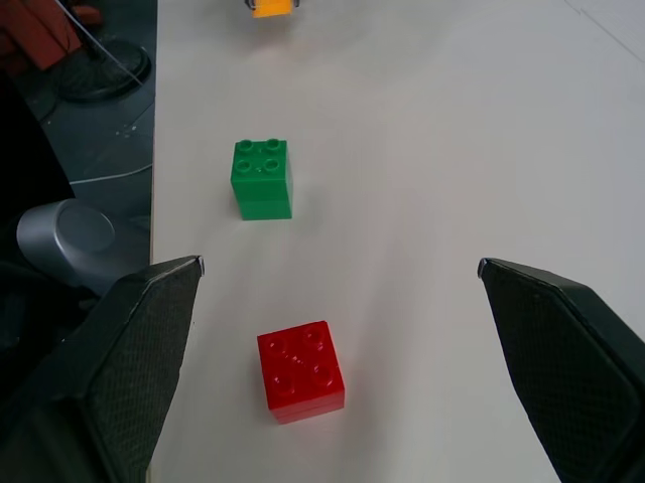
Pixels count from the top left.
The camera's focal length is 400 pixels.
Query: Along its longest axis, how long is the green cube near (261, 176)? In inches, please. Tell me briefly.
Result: That's around 1.8in.
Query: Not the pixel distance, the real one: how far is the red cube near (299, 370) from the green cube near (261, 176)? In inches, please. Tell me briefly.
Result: Roughly 4.1in.
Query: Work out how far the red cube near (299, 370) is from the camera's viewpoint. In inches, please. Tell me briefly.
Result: Maybe 6.3in.
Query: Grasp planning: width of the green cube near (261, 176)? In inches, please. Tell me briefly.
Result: I'd put it at 1.2in.
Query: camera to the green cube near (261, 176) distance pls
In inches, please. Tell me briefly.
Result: Its depth is about 8.4in.
